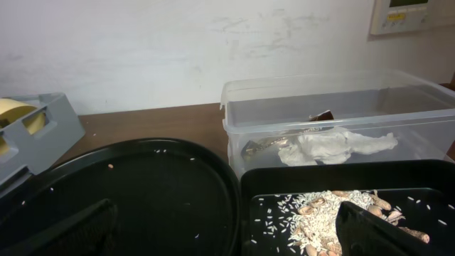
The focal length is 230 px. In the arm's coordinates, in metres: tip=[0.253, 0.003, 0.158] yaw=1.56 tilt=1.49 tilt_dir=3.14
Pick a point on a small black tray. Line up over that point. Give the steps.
Small black tray: at (421, 180)
Where the gripper would land: below the image
Offset right in the image ≈ 0.242 m
Offset up in the image ≈ 0.167 m
Image right, in the arm's axes = (cos(yaw), sin(yaw)) = (cos(1.56), sin(1.56)) = (0.011, 1.000)
Image up, in the arm's axes = (-sin(yaw), cos(yaw)) = (-1.000, 0.011)
Move = offset right * image right + offset up * image up = 0.242 * (0.011, 1.000) + 0.167 * (-1.000, 0.011) = (-0.164, 0.244) m
New position = tip + move = (0.253, 0.003) + (-0.164, 0.244) = (0.089, 0.247) m
Distance to move = sqrt((-0.164)^2 + 0.244^2) = 0.294 m
Lined up before moving (within 0.02 m)? 0.294 >= 0.02, so no
